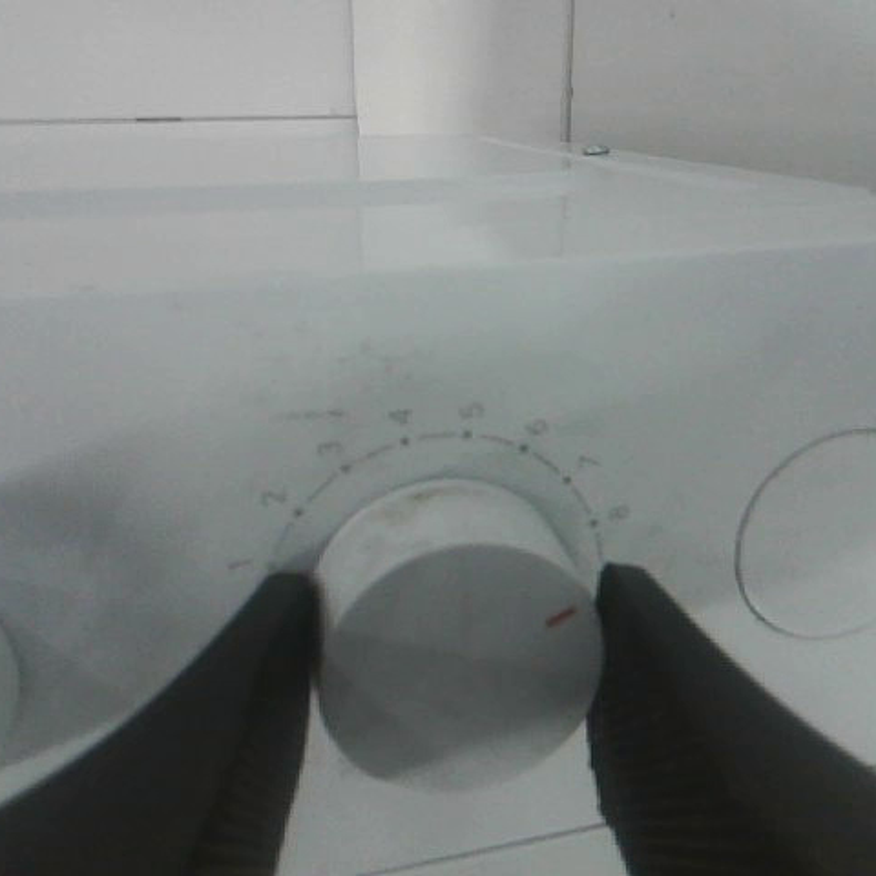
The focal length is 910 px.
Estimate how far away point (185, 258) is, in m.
0.127
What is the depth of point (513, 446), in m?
0.123
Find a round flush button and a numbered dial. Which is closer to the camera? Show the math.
Round flush button: at (836, 530), depth ≈ 13.9 cm
Numbered dial: at (446, 703), depth ≈ 11.1 cm
Compare the depths: 11.1 < 13.9
Closer: numbered dial
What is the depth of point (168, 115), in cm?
81.4
